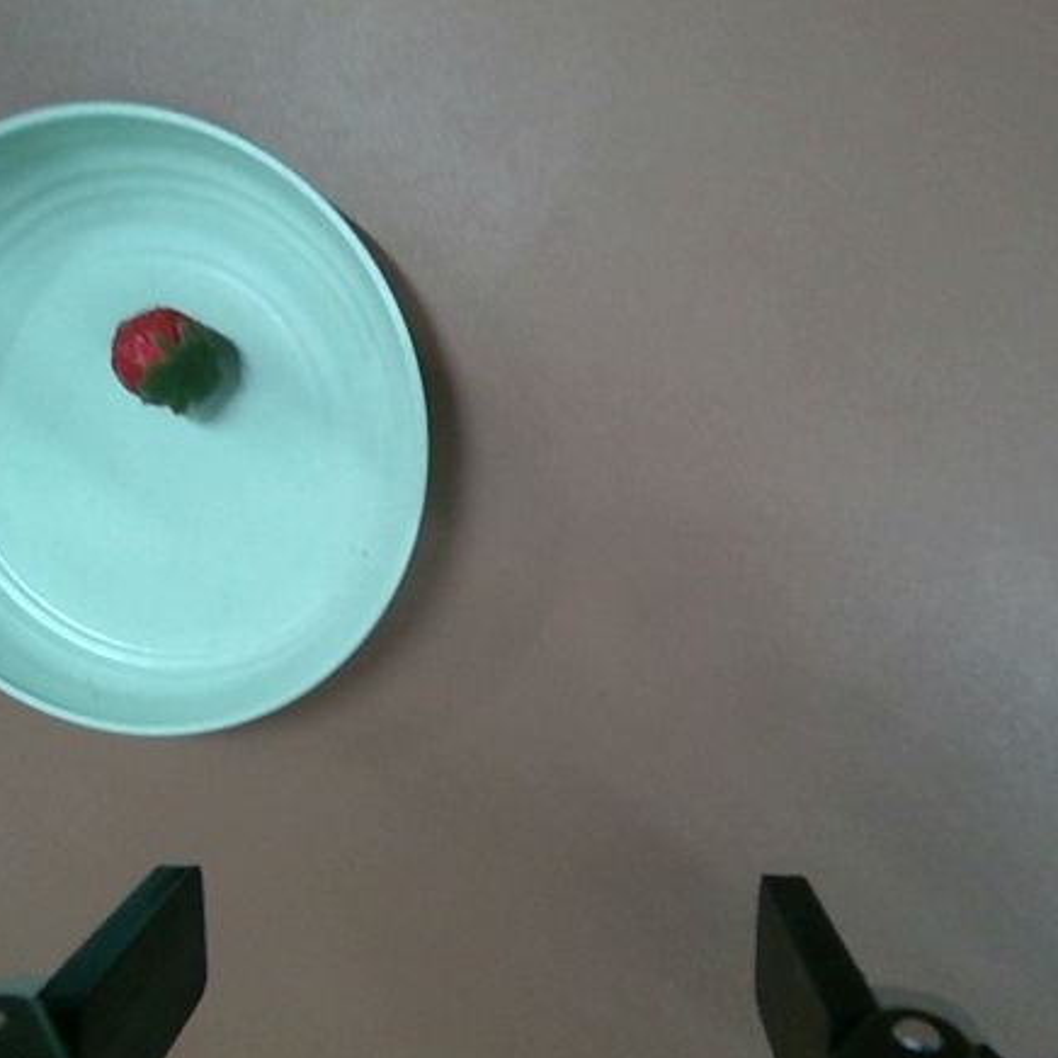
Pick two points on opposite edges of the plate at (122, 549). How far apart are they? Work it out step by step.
Real span ≈ 19.7 cm
Opposite edges: (129, 105), (129, 731)
Span in the image = 731 - 105 = 626 px
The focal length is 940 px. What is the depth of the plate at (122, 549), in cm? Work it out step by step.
Distance from the camera = focal length · real span / span in the image = 940 · 19.7 / 626 = 29.6 cm
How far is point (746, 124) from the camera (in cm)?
28.3
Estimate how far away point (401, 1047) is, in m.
0.359
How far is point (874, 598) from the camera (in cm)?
30.8
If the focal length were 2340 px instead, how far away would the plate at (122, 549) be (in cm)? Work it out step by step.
Distance from the camera = focal length · real span / span in the image = 2340 · 19.7 / 626 = 73.6 cm
